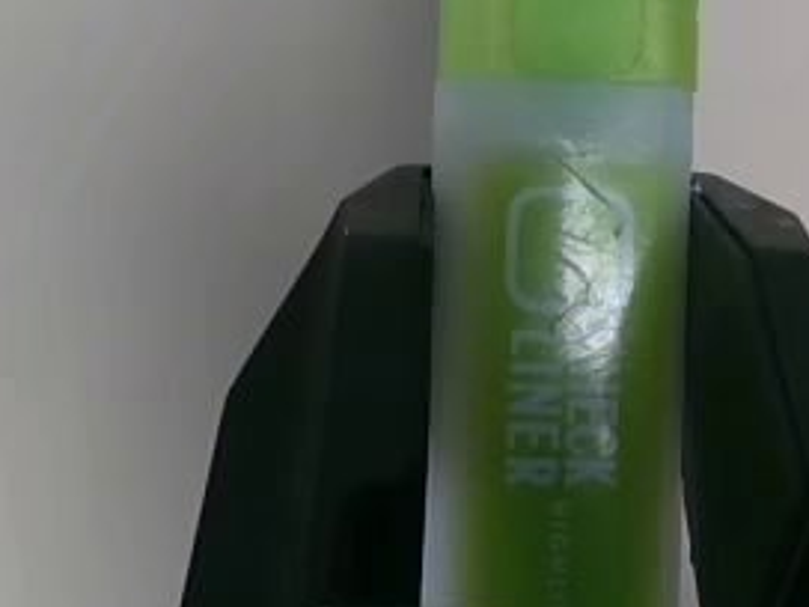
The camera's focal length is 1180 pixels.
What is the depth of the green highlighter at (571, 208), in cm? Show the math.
Actual size ≈ 2.3 cm
Edge pixels: (436, 205), (689, 212)
Apparent size = √((689 − 436)² + (212 − 205)²) = 253 px
Depth = focal length × actual size ÷ apparent size = 1180 × 2.3 ÷ 253 = 10.7 cm
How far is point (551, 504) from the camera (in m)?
0.10
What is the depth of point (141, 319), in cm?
17.0
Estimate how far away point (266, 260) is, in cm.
17.0
